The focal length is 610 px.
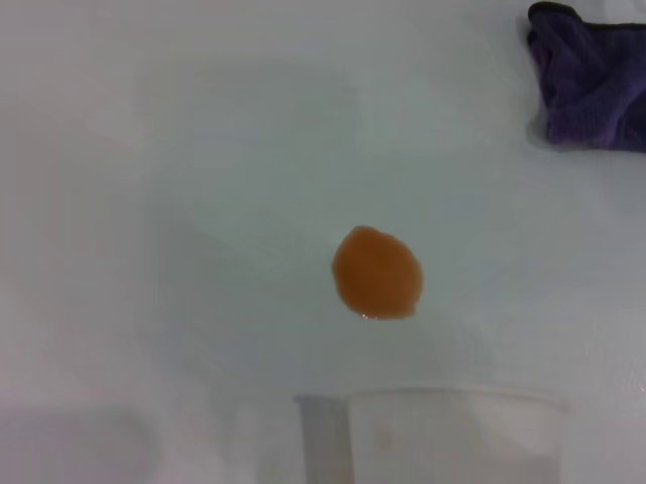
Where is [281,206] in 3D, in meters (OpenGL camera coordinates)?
(-0.016, 0.017, -0.270)

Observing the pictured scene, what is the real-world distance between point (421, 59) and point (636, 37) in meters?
0.138

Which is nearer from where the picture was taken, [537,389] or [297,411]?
[297,411]

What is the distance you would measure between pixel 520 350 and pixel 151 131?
0.616ft

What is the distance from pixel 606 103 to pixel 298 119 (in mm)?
168

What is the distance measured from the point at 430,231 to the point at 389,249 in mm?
25

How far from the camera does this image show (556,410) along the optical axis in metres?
0.265

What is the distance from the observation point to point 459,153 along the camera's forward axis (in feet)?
1.028

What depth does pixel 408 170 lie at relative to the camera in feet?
0.981

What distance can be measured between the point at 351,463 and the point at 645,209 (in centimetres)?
21.8

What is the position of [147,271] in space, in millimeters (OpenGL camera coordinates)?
(-66, -10, -240)

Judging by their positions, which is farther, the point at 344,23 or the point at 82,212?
the point at 344,23

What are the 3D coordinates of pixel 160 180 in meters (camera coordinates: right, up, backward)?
(-0.065, 0.027, -0.259)

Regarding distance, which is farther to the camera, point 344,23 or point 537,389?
point 344,23

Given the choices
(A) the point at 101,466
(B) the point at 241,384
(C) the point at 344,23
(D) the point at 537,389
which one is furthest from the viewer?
(C) the point at 344,23

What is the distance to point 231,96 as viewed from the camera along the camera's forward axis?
288mm

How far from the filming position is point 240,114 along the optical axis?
0.285m

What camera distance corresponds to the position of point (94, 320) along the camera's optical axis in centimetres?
22.7

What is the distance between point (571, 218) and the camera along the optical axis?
316 mm

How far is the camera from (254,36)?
0.308 metres

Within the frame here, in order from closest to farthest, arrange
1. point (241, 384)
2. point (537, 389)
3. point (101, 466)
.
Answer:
point (101, 466)
point (241, 384)
point (537, 389)

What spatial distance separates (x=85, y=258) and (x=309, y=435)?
10.8 centimetres

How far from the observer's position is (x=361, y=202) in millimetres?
284
